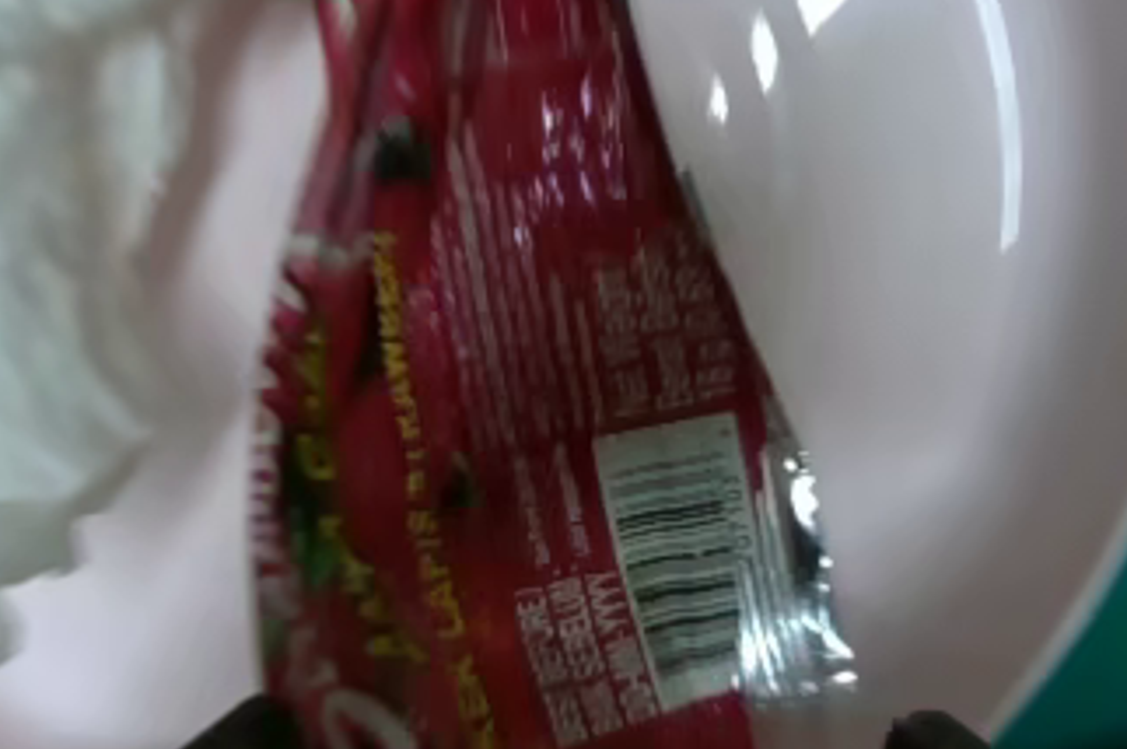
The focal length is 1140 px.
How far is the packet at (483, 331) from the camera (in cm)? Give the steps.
Real size: about 5.3 cm
Opposite edges: (262, 374), (723, 285)
Apparent size = sqrt((723 - 262)^2 + (374 - 285)^2) = 470 px
Depth = focal length * real size / apparent size = 1140 * 5.3 / 470 = 12.9 cm
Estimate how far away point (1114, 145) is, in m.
0.12
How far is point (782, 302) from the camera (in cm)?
13.9
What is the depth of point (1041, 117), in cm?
12.9
